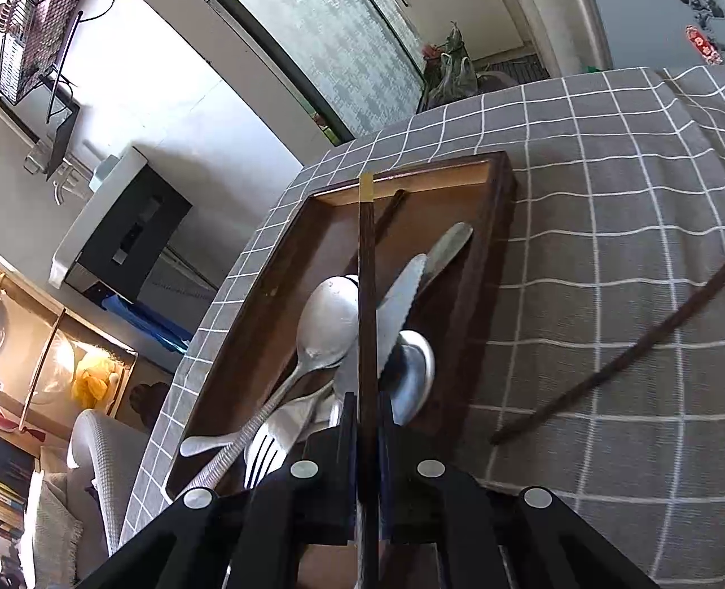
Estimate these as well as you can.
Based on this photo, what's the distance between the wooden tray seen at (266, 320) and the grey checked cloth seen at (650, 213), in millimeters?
Taking depth into account, the wooden tray seen at (266, 320) and the grey checked cloth seen at (650, 213) are 263 millimeters apart.
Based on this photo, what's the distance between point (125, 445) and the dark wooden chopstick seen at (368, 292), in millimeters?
Taking depth into account, point (125, 445) and the dark wooden chopstick seen at (368, 292) are 768 millimeters apart.
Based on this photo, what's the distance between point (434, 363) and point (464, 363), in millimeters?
Taking depth into account, point (434, 363) and point (464, 363) are 14 millimeters apart.
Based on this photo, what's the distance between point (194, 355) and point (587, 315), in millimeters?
Taking depth into account, point (194, 355) and point (587, 315) are 327 millimeters apart.
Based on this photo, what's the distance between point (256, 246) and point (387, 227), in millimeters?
Taking depth into account, point (256, 246) and point (387, 227) are 181 millimeters apart.
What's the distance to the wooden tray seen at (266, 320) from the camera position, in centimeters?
From the viewpoint of this photo, the wooden tray seen at (266, 320) is 25.2 centimeters away.
